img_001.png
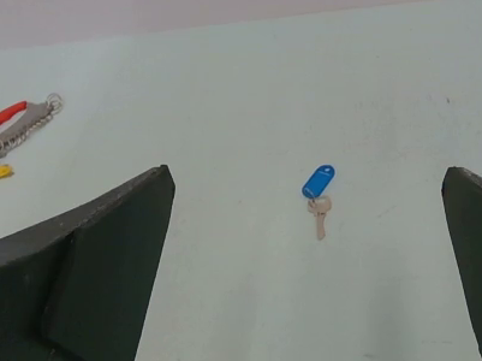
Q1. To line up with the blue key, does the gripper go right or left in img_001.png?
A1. right

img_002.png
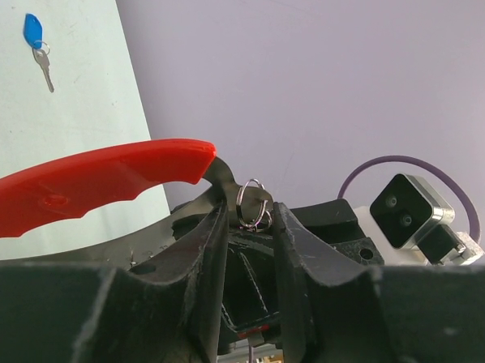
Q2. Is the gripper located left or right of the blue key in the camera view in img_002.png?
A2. right

